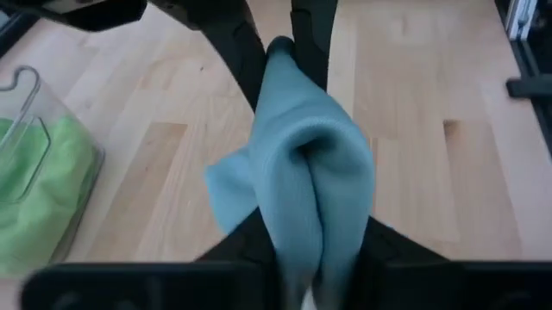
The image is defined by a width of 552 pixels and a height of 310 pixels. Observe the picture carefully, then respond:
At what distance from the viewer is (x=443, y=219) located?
9.62 inches

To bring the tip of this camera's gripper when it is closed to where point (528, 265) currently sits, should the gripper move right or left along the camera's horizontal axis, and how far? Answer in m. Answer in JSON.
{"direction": "right", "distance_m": 0.022}

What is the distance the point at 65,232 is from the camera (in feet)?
0.849

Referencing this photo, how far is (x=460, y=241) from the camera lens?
233mm

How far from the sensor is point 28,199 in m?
0.241

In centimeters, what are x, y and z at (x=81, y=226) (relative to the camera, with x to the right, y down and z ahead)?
(-19.5, 6.8, 27.4)

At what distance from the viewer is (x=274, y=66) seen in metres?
0.098

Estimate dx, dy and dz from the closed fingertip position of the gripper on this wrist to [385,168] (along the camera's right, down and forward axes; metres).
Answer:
(0.096, -0.008, 0.165)

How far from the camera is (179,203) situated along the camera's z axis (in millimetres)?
277

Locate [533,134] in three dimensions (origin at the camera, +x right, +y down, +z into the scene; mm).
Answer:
(258, -23, 278)

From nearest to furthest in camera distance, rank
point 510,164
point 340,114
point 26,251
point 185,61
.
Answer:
point 340,114
point 26,251
point 510,164
point 185,61

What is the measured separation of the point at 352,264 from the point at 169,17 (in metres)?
0.493

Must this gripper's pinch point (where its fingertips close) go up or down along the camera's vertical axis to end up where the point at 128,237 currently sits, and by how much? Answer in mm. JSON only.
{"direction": "down", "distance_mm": 57}

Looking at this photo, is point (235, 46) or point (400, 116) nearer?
point (235, 46)

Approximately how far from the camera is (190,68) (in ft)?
1.247

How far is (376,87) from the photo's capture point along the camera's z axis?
331 mm

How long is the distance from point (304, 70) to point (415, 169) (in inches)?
8.59

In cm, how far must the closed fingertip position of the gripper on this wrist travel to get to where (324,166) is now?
4.6

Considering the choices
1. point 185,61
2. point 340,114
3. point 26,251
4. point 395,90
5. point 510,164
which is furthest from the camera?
point 185,61

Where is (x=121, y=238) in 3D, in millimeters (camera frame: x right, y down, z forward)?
(-149, 78, 263)

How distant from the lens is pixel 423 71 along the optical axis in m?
0.337

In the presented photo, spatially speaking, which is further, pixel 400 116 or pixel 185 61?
pixel 185 61

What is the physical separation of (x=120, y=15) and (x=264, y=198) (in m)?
0.128

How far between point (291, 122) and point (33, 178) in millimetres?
300

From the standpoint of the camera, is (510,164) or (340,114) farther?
(510,164)

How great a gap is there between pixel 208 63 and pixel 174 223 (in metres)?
0.225

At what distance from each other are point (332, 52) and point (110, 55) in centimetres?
32.4
